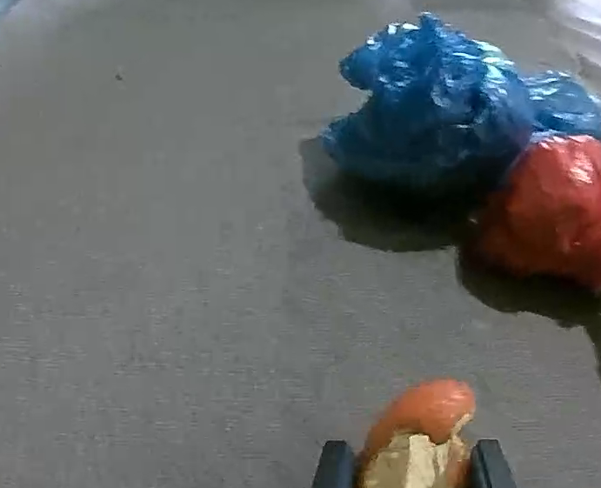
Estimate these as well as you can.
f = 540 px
Prompt: How far off is point (183, 350) from whoever took this picture, in cm? Reply in plain English.
Response: The camera is separated from point (183, 350) by 15.5 cm.

Prompt: Estimate the distance from the camera to point (351, 440). (Unit: cm) Reply in plain English.
Response: Seen from the camera, point (351, 440) lies at a depth of 14.2 cm.

Prompt: Depth estimate for point (176, 337), please. (Unit: cm) Reply in plain English.
Response: From the lens, point (176, 337) is about 15.8 cm away.

Prompt: How much distance separates the camera from point (487, 320), in cm? Reply in plain English.
Response: Point (487, 320) lies at roughly 17.4 cm from the camera.

Prompt: How far does the camera sit from point (96, 76), in cm? Reply in plain English.
Response: Along the camera's viewing axis, point (96, 76) is 24.4 cm out.

Prompt: camera to point (135, 365) distance pls
(Unit: cm) Reply in plain English.
Response: The depth of point (135, 365) is 15.0 cm.

Prompt: What's the z-distance of point (33, 229) from the camera, in cm? Reply in plain English.
Response: In this image, the depth of point (33, 229) is roughly 17.8 cm.

